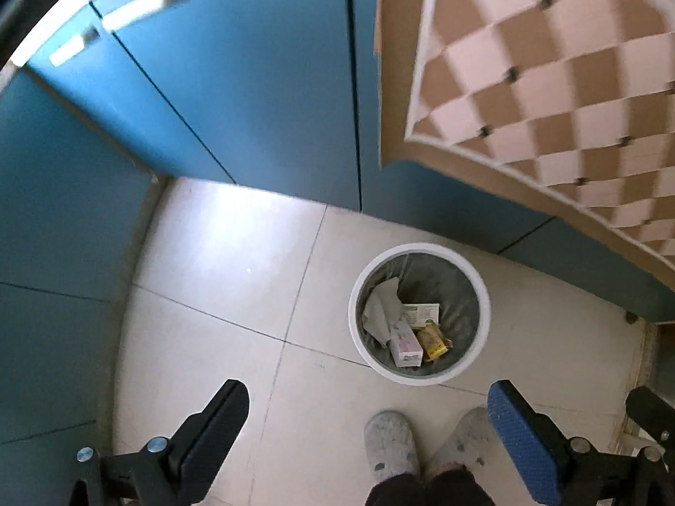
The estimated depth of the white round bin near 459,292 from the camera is 569 millimeters.
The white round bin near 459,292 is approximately 247 millimeters in width.
